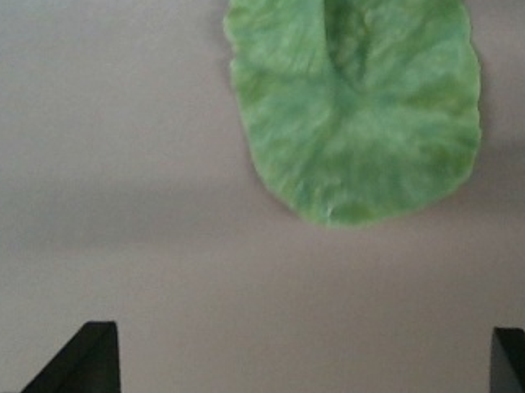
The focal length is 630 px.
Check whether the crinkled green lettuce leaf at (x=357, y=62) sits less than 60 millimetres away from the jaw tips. no
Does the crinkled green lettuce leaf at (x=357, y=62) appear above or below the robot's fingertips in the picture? above
